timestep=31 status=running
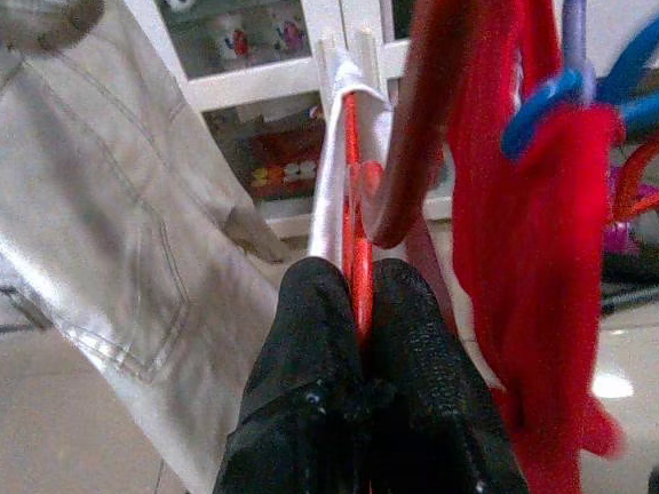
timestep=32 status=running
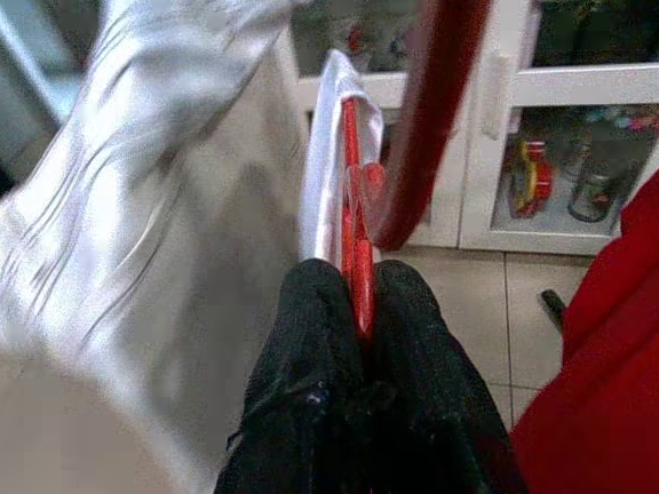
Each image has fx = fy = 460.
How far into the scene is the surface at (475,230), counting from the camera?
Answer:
101.1 centimeters
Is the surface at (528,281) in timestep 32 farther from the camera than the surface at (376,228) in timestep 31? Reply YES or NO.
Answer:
YES
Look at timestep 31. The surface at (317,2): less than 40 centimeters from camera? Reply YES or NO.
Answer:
NO
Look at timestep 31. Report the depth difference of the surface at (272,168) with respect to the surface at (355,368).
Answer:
107.4 centimeters
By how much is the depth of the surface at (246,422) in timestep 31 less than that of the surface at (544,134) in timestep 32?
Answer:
78.8 centimeters
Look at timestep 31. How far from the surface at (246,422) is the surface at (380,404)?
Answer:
1.8 centimeters
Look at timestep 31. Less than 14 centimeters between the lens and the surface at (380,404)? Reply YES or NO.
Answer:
YES
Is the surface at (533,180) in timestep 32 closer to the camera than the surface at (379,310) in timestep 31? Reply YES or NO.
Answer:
NO
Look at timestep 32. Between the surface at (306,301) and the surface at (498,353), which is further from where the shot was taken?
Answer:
The surface at (498,353)
